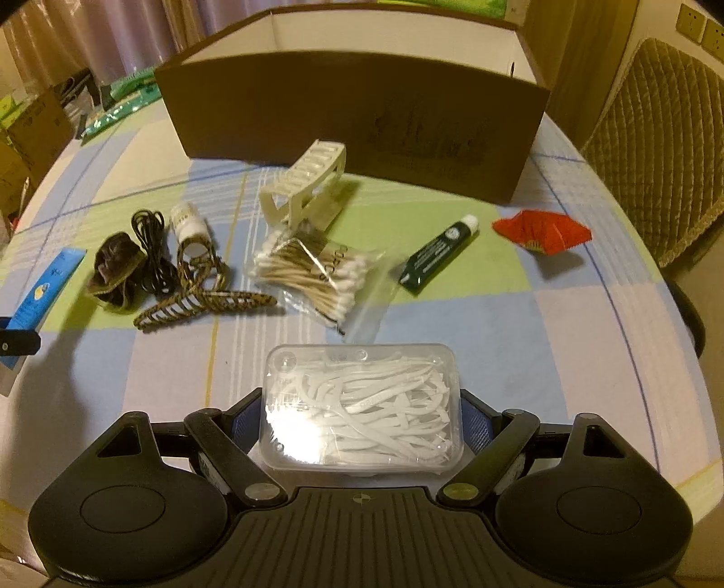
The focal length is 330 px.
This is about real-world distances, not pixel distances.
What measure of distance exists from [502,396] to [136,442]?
0.596ft

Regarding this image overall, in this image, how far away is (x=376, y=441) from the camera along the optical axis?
0.11 metres

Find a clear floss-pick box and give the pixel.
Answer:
[362, 407]

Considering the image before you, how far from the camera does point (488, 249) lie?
0.24 meters

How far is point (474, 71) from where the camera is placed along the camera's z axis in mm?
167

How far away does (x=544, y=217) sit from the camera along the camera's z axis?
0.689 ft

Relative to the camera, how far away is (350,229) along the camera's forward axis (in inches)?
9.86

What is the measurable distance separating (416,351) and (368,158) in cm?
19.6

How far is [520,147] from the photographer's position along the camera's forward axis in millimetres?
206

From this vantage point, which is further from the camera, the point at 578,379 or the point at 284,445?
the point at 578,379

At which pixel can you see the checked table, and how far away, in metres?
(521, 326), 0.205 metres

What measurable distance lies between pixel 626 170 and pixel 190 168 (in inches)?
33.99

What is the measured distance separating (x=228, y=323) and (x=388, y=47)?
403 mm

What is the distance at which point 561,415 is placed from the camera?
173 millimetres

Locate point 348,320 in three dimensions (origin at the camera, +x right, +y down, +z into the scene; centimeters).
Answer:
(-0.8, 0.5, 20.3)

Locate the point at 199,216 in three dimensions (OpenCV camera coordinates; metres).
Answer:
(-0.129, -0.076, 0.238)

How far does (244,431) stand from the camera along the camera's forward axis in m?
0.10

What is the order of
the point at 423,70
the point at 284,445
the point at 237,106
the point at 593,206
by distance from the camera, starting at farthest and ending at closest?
1. the point at 593,206
2. the point at 237,106
3. the point at 423,70
4. the point at 284,445

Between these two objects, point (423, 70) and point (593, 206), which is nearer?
point (423, 70)
